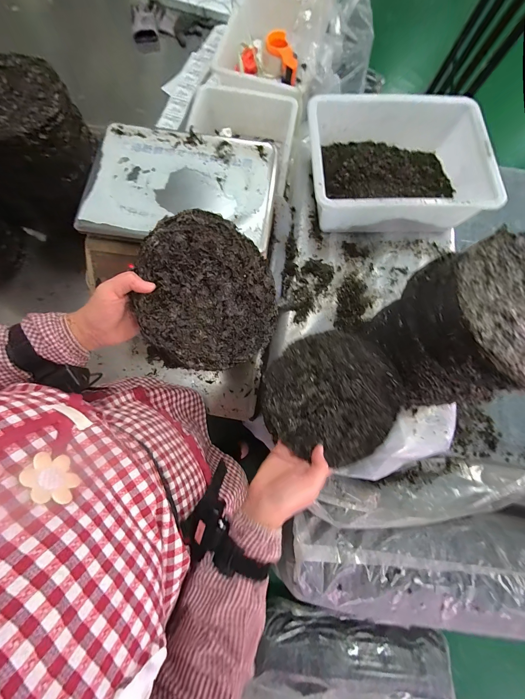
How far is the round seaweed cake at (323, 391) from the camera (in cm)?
40.0
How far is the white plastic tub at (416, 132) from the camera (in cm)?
58.2
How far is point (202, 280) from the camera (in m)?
0.36
